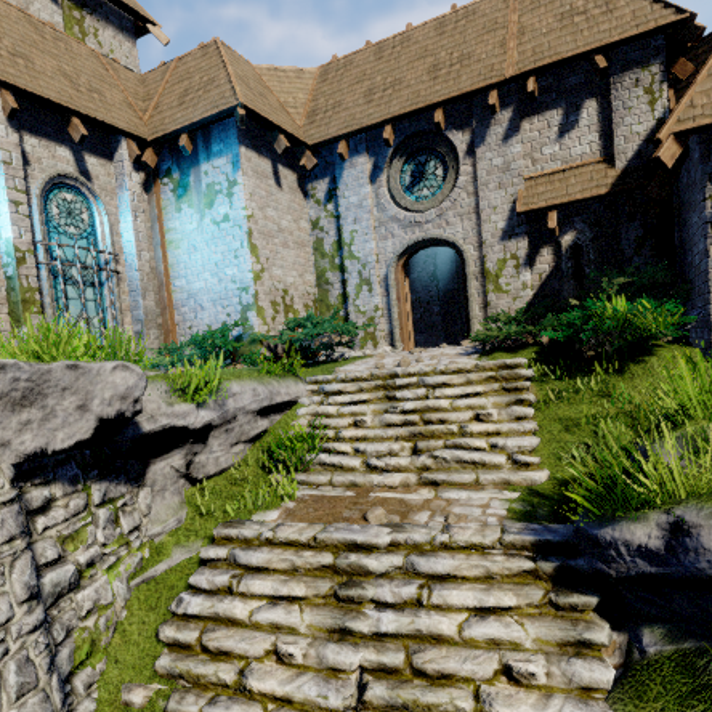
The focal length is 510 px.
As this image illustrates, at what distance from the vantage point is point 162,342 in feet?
44.9

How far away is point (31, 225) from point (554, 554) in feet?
37.9

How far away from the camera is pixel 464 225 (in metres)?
13.3

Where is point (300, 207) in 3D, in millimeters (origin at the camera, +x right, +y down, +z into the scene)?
(-1629, -4191, 14978)

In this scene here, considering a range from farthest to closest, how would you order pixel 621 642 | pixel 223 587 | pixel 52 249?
pixel 52 249 > pixel 223 587 > pixel 621 642

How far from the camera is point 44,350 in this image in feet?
17.4

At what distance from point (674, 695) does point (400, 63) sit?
1514 centimetres

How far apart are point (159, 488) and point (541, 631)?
18.1ft

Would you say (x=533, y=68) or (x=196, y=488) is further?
(x=533, y=68)

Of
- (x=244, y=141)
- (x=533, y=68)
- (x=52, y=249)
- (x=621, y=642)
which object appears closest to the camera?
(x=621, y=642)

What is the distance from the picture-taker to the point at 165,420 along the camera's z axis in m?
7.29

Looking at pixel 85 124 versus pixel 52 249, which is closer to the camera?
pixel 52 249

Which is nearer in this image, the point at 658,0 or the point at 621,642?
the point at 621,642

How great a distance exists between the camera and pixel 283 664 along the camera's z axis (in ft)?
17.2

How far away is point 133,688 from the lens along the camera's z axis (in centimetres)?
530

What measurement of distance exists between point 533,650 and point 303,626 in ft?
7.81

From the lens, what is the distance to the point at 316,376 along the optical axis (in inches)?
447

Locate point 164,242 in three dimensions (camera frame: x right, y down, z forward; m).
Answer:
(-5.16, -2.98, 13.77)

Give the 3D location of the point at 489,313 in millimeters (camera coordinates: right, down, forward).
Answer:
(3273, -1005, 12960)

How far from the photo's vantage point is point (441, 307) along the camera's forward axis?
63.4 ft

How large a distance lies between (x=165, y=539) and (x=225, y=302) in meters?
7.13

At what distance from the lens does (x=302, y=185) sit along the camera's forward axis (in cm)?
1518

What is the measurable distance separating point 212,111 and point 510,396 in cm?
951
